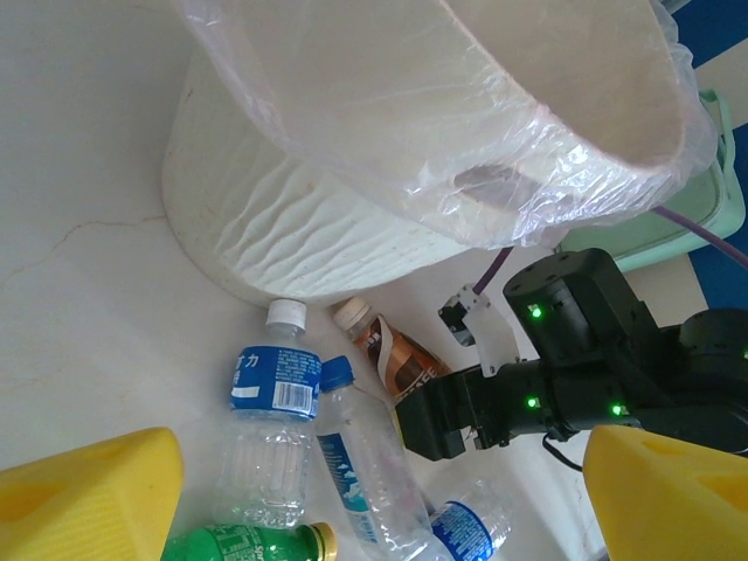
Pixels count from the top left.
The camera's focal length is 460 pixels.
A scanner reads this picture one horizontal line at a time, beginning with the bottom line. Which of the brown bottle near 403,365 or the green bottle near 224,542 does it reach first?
the green bottle
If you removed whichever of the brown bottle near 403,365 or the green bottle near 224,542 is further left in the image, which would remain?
the brown bottle
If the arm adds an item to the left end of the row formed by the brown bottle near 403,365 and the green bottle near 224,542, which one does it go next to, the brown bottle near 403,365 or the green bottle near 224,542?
the green bottle
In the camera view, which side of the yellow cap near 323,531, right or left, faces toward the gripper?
right
